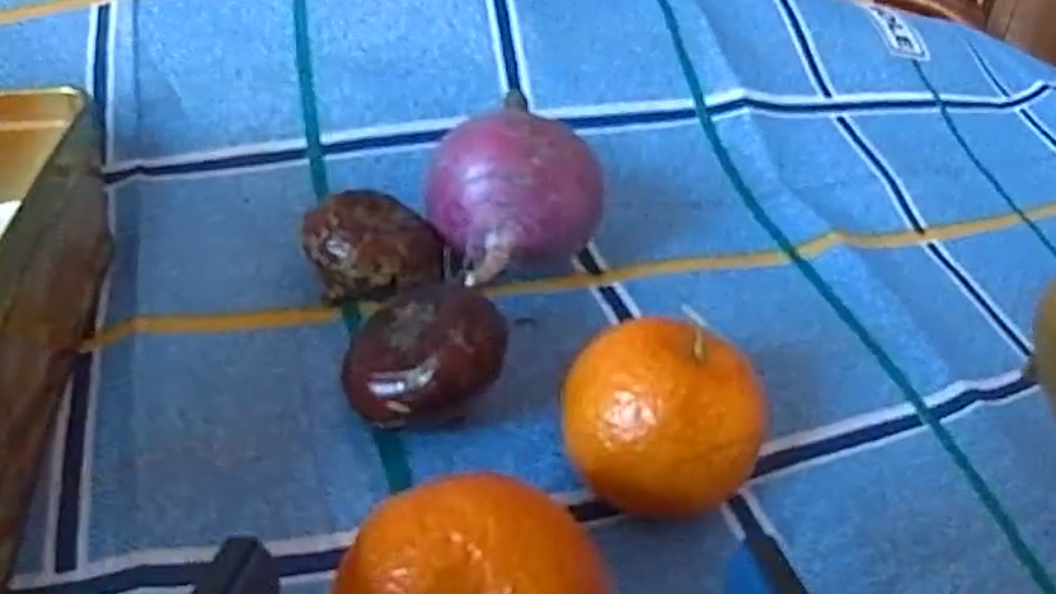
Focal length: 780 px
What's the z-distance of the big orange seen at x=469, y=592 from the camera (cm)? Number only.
11.4
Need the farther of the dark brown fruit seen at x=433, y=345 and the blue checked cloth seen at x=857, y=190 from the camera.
blue checked cloth
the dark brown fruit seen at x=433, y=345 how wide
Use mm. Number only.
39
